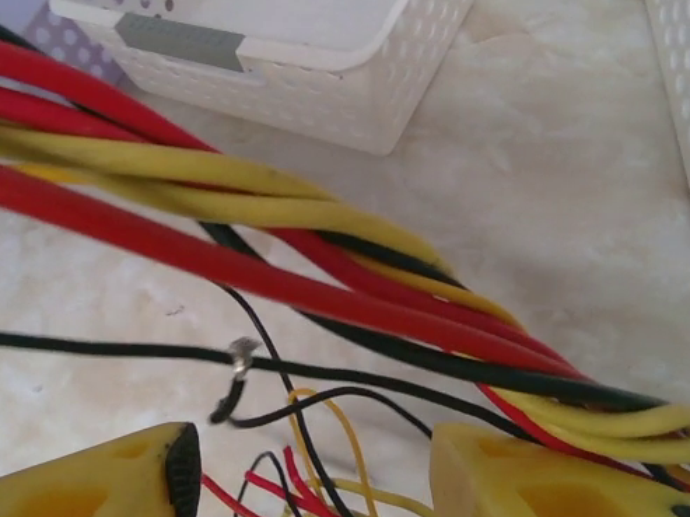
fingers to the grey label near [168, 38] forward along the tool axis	22 cm
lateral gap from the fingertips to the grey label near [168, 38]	7 cm left
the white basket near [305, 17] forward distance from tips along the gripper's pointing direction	32 cm
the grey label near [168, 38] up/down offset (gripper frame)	5 cm up
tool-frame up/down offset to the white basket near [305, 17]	5 cm up
